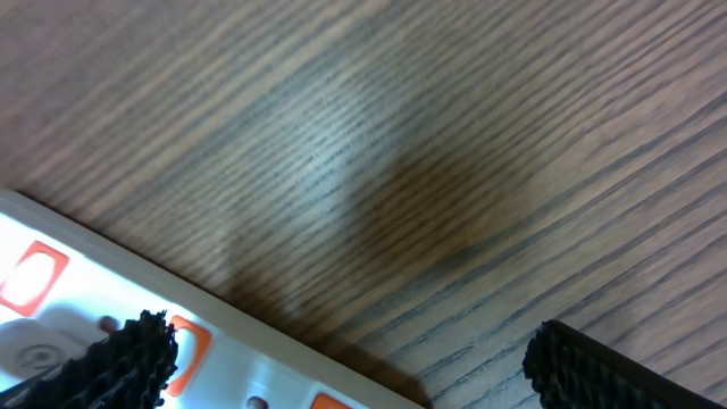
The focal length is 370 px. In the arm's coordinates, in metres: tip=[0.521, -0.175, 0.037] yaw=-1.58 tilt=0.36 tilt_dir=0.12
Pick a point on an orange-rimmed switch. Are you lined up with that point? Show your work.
Orange-rimmed switch: pixel (26, 285)
Where the gripper would land: (365, 291)
Offset right in the image ≈ -0.109 m
Offset up in the image ≈ 0.005 m
Image right, in the arm's axes = (cos(yaw), sin(yaw)) = (cos(-1.58), sin(-1.58)) = (-0.009, -1.000)
Image up, in the arm's axes = (-sin(yaw), cos(yaw)) = (1.000, -0.009)
Move = offset right * image right + offset up * image up = -0.109 * (-0.009, -1.000) + 0.005 * (1.000, -0.009) = (0.006, 0.109) m
Goal = tip + move = (0.521, -0.175) + (0.006, 0.109) = (0.527, -0.066) m
Distance to move = sqrt(0.006^2 + 0.109^2) = 0.109 m
Lined up (within 0.02 m)? 0.109 >= 0.02, so no
